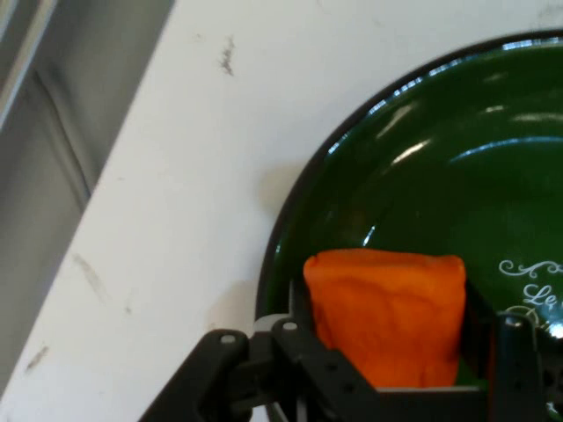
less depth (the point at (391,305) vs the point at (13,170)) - the point at (391,305)
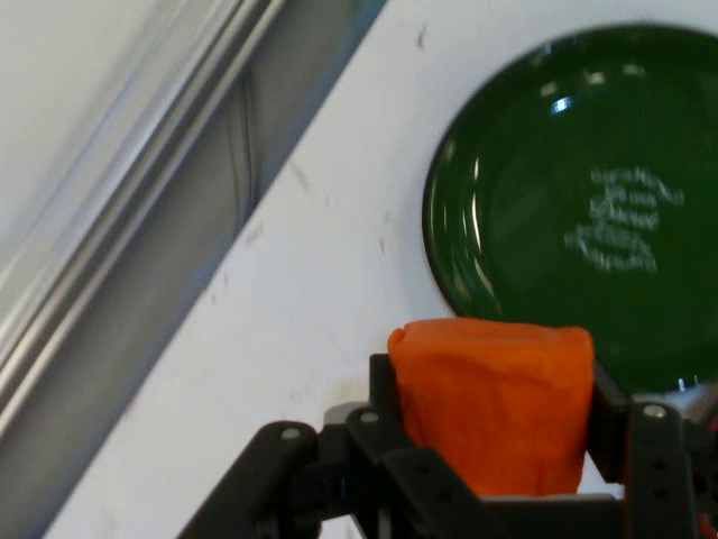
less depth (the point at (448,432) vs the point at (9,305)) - the point at (448,432)
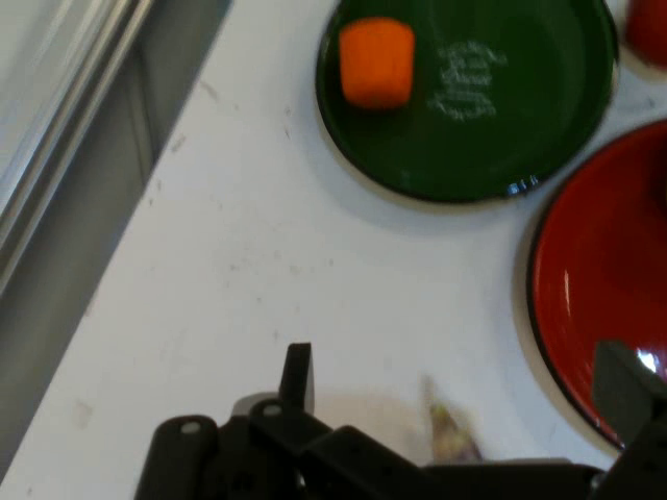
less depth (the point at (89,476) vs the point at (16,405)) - the point at (89,476)
